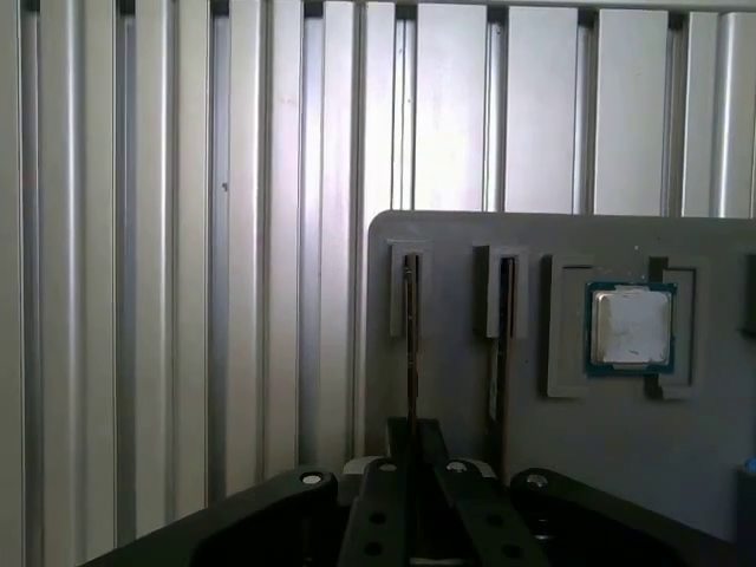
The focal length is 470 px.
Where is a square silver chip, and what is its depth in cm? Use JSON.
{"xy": [631, 325], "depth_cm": 18.3}
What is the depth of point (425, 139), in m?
0.199
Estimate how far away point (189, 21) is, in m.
0.196
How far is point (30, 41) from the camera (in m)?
0.197
